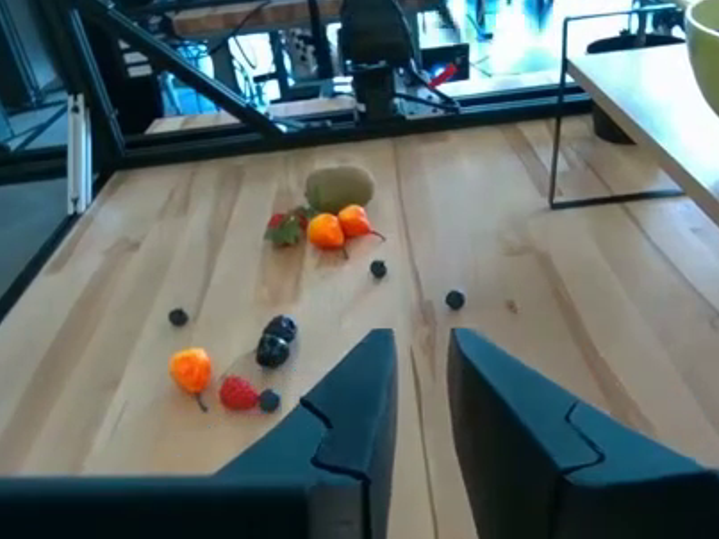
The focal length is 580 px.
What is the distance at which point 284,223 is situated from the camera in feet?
1.835

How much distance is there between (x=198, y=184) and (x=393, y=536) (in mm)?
521

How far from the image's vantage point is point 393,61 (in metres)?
0.719

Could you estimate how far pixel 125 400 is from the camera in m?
0.427

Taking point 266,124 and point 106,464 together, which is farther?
point 266,124

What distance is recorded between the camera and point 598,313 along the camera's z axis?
1.422ft

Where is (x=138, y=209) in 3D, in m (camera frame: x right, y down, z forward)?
(-0.257, -0.070, 0.683)

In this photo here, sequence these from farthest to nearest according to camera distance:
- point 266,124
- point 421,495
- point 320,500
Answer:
point 266,124, point 421,495, point 320,500

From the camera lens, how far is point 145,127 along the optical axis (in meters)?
0.870

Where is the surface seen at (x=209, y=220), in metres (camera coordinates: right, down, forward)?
(-0.162, -0.053, 0.634)

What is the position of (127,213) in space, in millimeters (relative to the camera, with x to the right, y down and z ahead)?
(-268, -65, 678)

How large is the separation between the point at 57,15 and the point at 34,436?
0.494 m

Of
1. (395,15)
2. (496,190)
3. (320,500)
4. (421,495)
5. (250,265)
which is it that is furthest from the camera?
(395,15)

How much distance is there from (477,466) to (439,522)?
0.257m

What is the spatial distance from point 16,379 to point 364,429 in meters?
0.482

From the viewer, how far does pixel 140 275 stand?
22.06 inches

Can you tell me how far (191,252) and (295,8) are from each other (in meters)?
1.238

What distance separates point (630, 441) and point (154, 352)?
1.472 feet

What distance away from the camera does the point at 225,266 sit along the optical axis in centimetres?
55.5

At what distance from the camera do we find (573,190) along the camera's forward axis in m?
0.587

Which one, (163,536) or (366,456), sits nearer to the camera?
(163,536)

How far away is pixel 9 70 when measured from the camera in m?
3.503

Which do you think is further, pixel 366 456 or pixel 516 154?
pixel 516 154
